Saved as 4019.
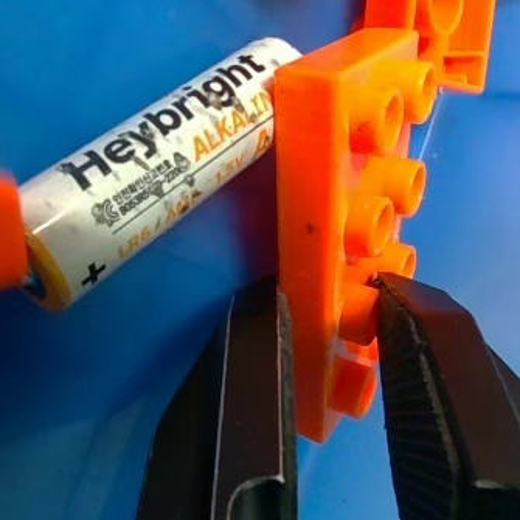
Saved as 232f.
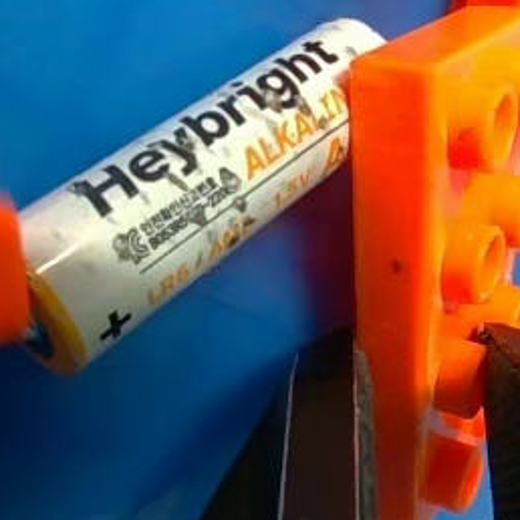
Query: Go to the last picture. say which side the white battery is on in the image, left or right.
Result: left
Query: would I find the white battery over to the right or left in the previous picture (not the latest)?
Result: left
